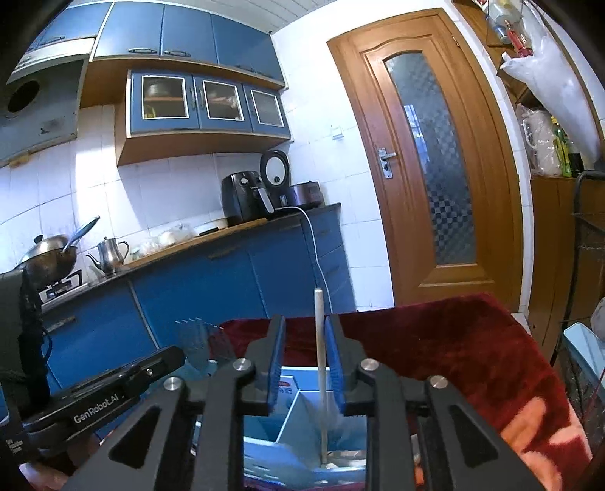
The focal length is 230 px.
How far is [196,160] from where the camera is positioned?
1.216 metres

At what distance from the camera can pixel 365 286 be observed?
154.6cm

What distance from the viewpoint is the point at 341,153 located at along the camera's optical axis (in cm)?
132.6

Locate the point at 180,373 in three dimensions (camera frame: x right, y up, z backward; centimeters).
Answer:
(-10.1, -9.1, -15.4)

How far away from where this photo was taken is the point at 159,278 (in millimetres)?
609

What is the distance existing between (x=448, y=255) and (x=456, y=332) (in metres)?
1.069

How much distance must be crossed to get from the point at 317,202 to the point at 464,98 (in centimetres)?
111.2

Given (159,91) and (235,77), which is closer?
(159,91)

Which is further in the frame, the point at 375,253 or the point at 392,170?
the point at 375,253

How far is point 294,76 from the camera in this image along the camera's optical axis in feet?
4.184

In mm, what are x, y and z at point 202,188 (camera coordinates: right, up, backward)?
(-607, 441, -1250)

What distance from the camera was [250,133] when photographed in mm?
1177

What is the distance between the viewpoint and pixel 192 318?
690 mm

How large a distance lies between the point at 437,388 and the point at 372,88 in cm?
147.9

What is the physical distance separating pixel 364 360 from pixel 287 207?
3.908 ft

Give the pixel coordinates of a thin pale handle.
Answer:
(320, 363)

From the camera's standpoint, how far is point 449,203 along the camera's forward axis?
1054 mm

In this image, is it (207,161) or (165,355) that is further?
(207,161)
